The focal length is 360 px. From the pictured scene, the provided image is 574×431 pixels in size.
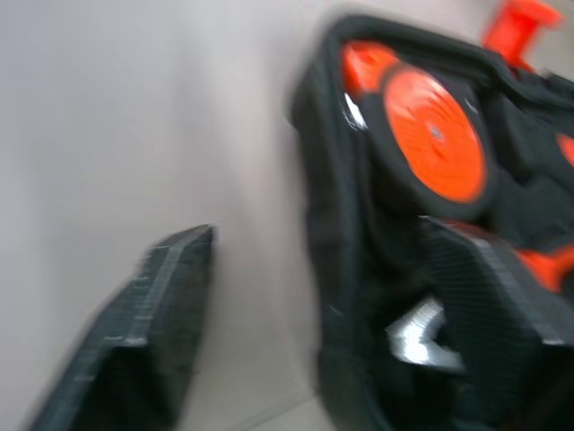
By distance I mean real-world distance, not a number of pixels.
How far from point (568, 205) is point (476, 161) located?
50 mm

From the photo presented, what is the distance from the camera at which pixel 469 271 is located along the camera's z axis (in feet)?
0.237

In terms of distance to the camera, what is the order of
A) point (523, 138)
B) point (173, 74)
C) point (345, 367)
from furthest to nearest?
point (523, 138), point (173, 74), point (345, 367)

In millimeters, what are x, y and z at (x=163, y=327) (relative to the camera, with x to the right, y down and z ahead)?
(-22, 20, 64)

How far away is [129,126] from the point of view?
0.100 m

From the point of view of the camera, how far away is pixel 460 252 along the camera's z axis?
77 millimetres

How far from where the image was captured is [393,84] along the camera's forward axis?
4.44 inches

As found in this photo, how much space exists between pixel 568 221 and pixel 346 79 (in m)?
0.100

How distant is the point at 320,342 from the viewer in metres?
0.097

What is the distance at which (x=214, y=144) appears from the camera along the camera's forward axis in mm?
109

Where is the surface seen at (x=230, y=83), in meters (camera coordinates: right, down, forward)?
(-0.018, -0.045, 0.117)

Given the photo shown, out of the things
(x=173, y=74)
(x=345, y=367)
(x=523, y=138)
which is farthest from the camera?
(x=523, y=138)

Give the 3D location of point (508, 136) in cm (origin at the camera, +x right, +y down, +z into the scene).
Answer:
(8.9, -3.3, 14.0)

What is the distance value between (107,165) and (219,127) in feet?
0.115

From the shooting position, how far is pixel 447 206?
0.337 ft

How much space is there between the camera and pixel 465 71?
0.466ft

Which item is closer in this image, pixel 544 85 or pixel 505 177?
pixel 505 177

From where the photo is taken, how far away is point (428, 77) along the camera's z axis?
12.2 centimetres

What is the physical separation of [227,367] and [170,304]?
0.031m

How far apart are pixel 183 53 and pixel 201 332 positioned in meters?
0.086

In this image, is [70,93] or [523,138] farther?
[523,138]

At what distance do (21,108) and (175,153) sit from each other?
1.54 inches
